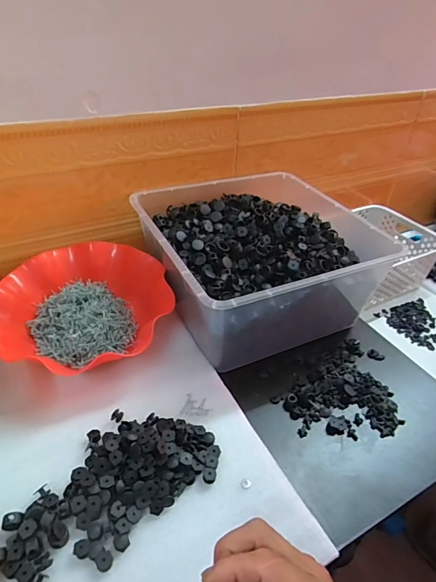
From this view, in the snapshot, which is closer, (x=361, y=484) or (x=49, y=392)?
(x=361, y=484)

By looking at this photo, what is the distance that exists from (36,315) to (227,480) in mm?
333

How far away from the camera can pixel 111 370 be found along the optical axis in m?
0.498

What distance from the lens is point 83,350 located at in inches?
19.33

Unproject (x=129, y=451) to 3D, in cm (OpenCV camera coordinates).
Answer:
(-8.8, 16.0, 39.0)

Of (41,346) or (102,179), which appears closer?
(41,346)

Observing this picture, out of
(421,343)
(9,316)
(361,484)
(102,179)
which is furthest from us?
(421,343)

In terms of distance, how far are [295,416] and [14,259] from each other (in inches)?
17.98

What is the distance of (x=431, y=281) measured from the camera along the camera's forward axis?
2.929 ft

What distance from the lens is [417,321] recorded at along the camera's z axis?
2.597 ft

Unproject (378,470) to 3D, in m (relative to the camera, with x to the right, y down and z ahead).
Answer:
(0.174, 0.194, 0.423)

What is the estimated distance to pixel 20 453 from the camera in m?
0.405

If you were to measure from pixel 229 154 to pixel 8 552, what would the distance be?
1.953 feet

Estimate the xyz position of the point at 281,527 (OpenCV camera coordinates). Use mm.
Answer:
(59, 219, 363)

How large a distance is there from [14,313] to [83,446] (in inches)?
8.74

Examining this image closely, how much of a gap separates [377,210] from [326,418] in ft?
2.143

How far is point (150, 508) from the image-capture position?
0.362 meters

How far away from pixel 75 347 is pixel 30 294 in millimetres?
123

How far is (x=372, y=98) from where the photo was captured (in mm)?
686

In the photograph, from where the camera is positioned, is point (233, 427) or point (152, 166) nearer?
point (233, 427)

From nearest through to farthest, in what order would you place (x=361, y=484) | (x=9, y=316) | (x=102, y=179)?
(x=361, y=484) → (x=9, y=316) → (x=102, y=179)

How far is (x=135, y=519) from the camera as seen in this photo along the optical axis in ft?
1.167

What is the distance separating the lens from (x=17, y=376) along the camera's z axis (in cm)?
48.5
